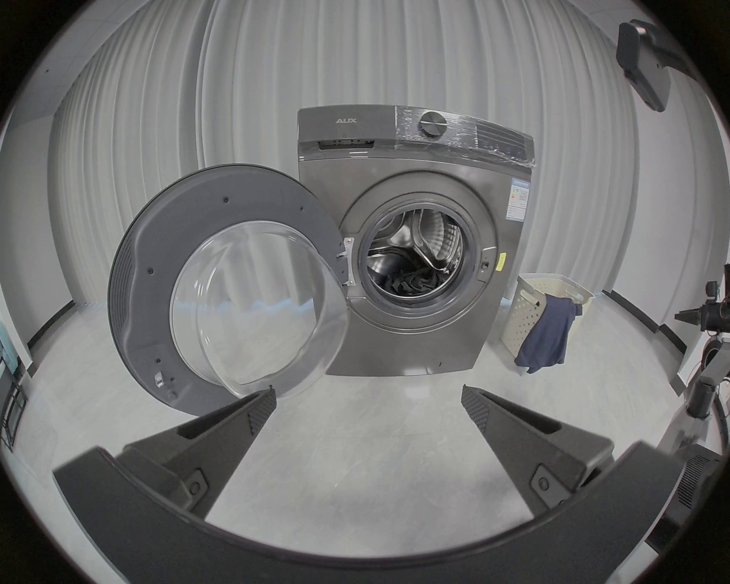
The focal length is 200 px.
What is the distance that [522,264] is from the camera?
1.059 meters

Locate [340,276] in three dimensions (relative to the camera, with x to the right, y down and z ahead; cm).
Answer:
(-5.7, -3.4, 45.6)

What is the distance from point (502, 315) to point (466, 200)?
3.162ft

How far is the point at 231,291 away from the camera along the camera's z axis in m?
0.253

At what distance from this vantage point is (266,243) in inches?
10.89

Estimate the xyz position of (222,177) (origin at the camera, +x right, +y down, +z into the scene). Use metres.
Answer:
(-0.181, -0.144, 0.196)

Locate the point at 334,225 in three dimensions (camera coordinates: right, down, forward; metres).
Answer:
(-0.062, -0.135, 0.394)

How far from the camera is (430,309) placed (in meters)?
0.576

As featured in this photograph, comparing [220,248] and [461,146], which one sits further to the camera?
[461,146]

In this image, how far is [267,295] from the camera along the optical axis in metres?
0.307

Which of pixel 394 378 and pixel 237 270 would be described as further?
pixel 394 378

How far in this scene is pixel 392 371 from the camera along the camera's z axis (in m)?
0.703

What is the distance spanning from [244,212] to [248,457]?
2.201 ft

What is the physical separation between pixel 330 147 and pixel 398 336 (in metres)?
0.553

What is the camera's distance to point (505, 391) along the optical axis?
0.627m

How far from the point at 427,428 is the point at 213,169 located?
802mm

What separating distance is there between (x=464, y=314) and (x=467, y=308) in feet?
0.070

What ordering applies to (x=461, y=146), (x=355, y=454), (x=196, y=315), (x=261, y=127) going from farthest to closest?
(x=261, y=127)
(x=355, y=454)
(x=461, y=146)
(x=196, y=315)

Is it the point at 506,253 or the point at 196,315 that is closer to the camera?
the point at 196,315

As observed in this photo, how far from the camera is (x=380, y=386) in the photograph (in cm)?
69.7

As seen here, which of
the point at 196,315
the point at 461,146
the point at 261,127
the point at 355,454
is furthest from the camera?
the point at 261,127

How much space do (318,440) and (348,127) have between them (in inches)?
32.70

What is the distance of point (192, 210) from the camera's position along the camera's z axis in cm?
18.0
